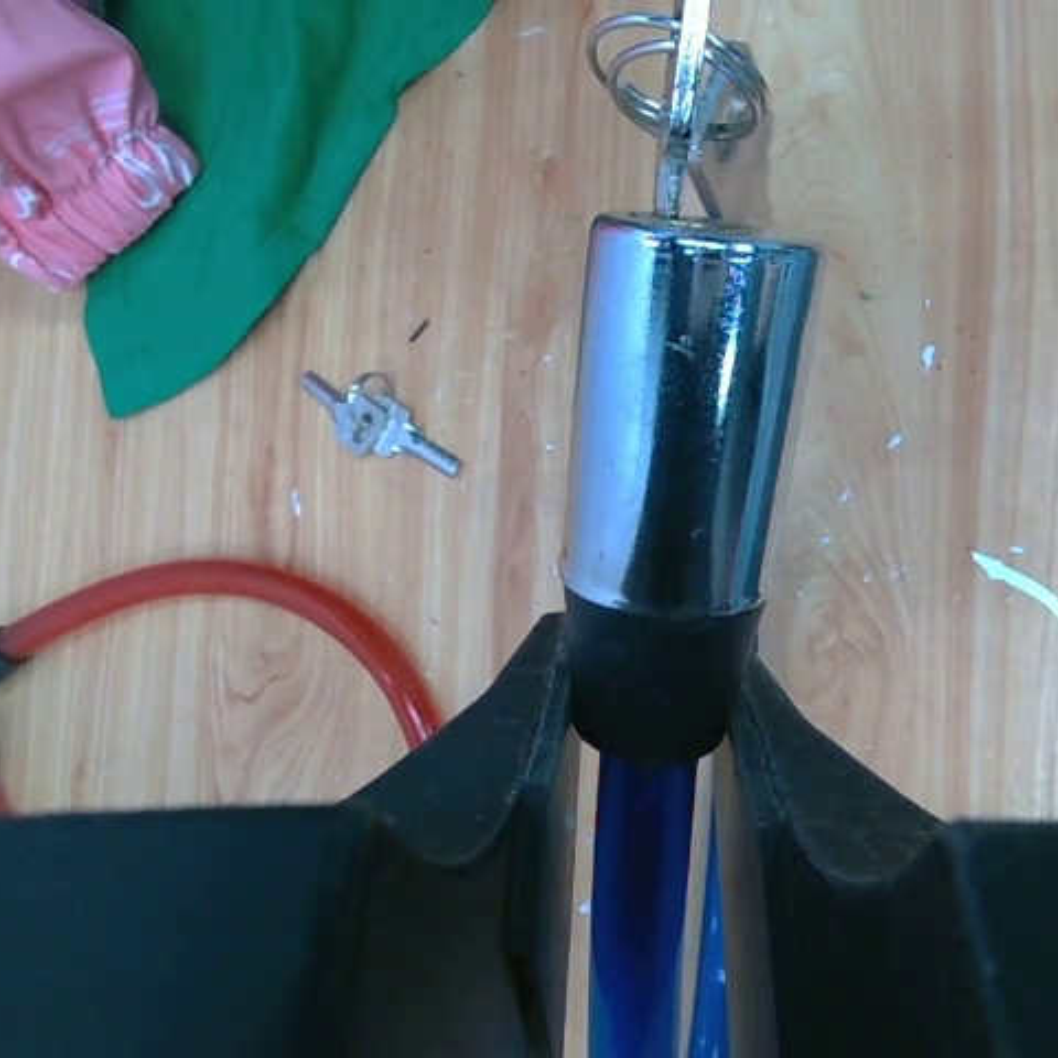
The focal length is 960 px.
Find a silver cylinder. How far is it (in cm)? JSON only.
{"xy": [702, 287], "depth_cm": 8.8}
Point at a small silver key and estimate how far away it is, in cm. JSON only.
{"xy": [375, 430], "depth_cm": 32.2}
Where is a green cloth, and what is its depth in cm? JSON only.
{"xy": [278, 76], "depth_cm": 33.5}
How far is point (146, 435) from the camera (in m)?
0.36
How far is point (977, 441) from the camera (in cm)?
26.8
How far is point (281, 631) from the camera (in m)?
0.33
